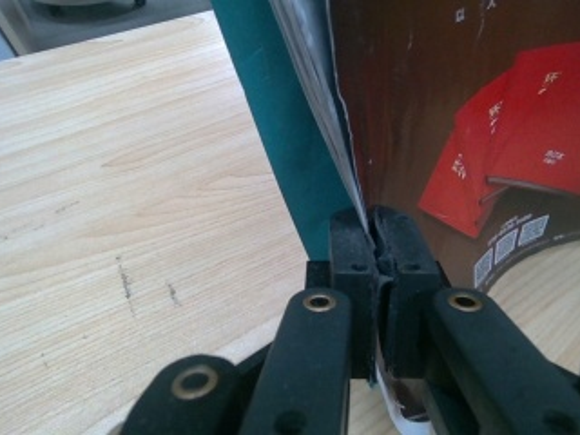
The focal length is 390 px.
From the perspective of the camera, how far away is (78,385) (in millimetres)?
192

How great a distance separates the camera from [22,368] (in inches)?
7.80

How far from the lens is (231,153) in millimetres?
284

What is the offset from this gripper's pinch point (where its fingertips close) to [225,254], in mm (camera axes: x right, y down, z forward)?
(-57, 14, 120)

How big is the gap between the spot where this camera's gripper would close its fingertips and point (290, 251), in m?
0.121

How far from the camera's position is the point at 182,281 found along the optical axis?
22.2 centimetres

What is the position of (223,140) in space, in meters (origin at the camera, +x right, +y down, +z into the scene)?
(-0.047, -0.056, 0.293)

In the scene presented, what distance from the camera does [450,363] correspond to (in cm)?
5.9

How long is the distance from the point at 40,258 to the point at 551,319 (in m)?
0.282

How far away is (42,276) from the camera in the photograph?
0.752ft

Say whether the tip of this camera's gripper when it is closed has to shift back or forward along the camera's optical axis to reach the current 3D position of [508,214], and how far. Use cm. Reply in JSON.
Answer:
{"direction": "forward", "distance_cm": 6.9}

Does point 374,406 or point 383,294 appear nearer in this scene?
point 383,294

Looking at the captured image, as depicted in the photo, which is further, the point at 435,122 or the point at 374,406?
the point at 374,406

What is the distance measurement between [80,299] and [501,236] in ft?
0.725

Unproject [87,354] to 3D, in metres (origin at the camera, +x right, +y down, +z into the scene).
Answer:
(-0.098, 0.067, 0.200)

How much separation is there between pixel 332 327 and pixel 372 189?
4.7cm

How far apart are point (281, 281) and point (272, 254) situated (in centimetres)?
1.9

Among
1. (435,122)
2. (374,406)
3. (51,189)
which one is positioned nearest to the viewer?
(435,122)

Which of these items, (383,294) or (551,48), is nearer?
(383,294)

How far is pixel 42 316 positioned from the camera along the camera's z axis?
0.214 m

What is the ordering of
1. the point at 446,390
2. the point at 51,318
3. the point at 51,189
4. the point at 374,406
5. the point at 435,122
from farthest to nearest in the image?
the point at 51,189 → the point at 51,318 → the point at 374,406 → the point at 435,122 → the point at 446,390

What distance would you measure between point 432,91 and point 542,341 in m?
0.154

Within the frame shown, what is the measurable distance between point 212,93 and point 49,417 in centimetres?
24.4

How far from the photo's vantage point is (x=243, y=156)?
28.1 cm

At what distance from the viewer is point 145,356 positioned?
19.8 cm

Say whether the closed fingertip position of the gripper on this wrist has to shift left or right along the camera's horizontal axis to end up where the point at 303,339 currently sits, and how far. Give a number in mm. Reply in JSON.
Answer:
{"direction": "left", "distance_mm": 18}

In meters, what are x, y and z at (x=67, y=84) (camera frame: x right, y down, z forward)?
(-0.183, -0.111, 0.344)
